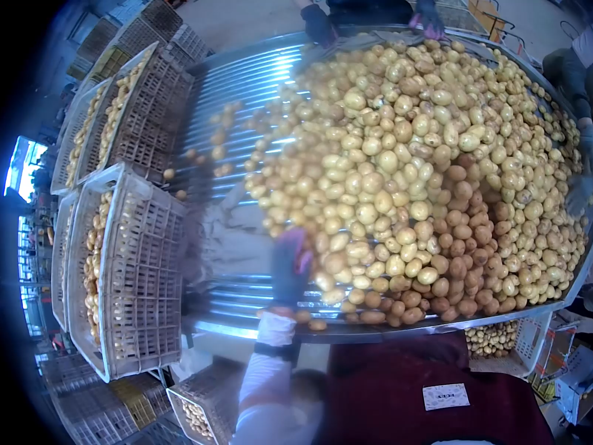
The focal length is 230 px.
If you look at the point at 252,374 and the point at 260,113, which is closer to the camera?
the point at 252,374

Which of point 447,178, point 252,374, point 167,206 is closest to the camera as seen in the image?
point 252,374

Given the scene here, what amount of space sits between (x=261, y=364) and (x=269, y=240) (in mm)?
288

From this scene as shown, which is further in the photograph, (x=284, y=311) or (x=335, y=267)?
(x=335, y=267)

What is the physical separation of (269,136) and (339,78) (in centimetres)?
24.1

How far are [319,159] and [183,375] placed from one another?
89.80 inches

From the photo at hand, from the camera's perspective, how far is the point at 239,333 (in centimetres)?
52.3

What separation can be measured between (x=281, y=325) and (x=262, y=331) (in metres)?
0.046

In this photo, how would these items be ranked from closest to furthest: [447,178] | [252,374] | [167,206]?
1. [252,374]
2. [447,178]
3. [167,206]

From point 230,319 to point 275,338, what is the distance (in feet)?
0.835

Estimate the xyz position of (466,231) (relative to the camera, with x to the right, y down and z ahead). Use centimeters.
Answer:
(37.1, 1.9, 39.8)

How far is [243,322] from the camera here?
587 millimetres

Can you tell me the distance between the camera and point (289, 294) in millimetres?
446

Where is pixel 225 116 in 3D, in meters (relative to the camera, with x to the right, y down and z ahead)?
(-0.236, -0.334, 0.647)

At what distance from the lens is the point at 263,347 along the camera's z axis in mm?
391

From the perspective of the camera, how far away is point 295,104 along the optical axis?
0.591 m

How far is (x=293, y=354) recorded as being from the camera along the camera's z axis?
410mm

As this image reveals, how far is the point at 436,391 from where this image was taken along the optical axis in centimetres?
19.8

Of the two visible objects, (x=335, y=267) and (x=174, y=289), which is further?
(x=174, y=289)

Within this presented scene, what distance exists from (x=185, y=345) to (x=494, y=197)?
3.636 feet

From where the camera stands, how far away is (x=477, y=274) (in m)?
0.390

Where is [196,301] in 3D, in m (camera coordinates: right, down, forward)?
(-0.303, 0.227, 0.599)

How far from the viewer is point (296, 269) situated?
0.457m
